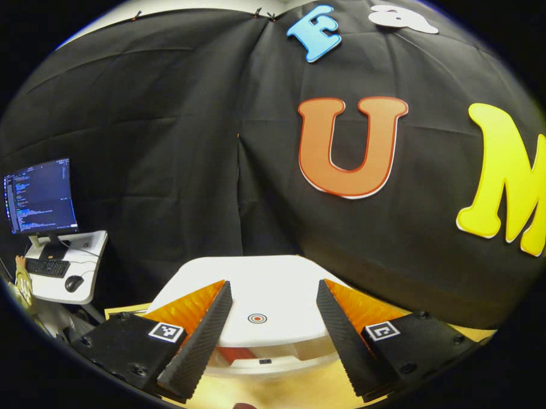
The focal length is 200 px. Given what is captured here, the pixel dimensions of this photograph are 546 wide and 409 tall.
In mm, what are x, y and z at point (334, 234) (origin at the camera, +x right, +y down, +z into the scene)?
(161, 89, 481)

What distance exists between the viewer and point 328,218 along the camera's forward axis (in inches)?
19.14

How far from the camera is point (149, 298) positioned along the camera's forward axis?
0.72 m

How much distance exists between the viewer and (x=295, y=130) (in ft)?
1.69

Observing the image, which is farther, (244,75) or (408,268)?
(244,75)

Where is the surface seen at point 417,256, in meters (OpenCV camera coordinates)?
(0.307, 0.127, 0.313)

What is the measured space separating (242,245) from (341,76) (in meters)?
0.81

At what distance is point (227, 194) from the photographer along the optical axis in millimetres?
743

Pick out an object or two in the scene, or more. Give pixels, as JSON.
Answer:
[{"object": "keyboard", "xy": [48, 267]}, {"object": "monitor", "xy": [40, 196]}, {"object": "mouse", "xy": [73, 282]}, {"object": "white garbage bin", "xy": [255, 357]}, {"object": "small white stand", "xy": [89, 255]}, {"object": "light wooden desktop", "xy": [285, 393]}]

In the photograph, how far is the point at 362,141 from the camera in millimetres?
376

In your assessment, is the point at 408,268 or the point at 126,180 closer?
the point at 408,268

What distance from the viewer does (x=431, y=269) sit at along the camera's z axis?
284 mm

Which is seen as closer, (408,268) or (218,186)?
(408,268)

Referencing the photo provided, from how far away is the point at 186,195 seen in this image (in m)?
0.68

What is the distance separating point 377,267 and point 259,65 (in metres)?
0.87

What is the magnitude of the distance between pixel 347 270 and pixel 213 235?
0.55 m

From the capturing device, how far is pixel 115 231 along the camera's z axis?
591 mm

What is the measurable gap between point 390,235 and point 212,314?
15.70 inches
